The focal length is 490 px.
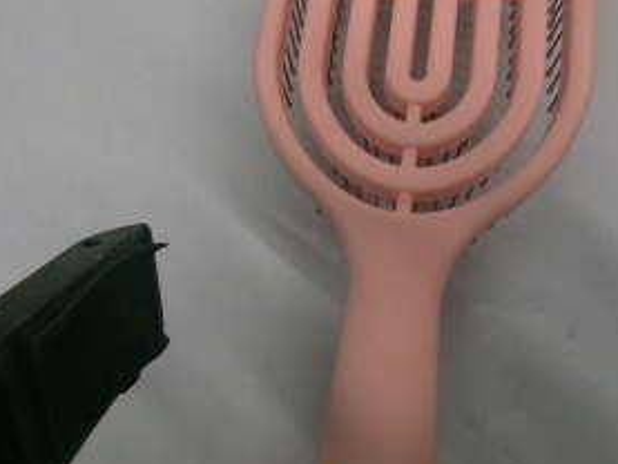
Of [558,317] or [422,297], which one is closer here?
[422,297]

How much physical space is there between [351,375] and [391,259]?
25mm

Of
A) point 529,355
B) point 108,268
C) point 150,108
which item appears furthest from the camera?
point 150,108

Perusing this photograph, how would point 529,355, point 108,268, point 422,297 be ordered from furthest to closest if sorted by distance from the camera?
point 529,355 → point 422,297 → point 108,268

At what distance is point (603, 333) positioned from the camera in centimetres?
11.7

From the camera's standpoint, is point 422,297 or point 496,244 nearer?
point 422,297

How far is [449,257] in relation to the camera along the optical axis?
99mm

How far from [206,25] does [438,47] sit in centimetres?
7.7

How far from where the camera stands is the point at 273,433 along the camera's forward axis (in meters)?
0.12

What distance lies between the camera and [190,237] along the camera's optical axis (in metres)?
0.13

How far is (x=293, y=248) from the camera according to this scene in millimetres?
129

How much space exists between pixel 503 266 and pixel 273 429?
71 mm

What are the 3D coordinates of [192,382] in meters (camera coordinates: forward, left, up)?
(0.122, 0.028, -0.037)

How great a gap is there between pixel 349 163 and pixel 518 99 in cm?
3.8

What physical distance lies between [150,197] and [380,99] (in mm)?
67

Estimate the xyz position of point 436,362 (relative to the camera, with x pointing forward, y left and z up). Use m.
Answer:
(0.096, -0.026, -0.026)

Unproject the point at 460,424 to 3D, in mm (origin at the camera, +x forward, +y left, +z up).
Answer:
(114, -37, -47)

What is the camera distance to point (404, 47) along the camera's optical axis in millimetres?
106

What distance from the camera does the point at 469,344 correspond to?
4.69 inches

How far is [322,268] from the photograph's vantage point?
0.13 m

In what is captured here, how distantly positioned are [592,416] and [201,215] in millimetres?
112

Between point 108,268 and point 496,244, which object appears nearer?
point 108,268

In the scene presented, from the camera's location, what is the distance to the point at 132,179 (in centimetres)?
13.7
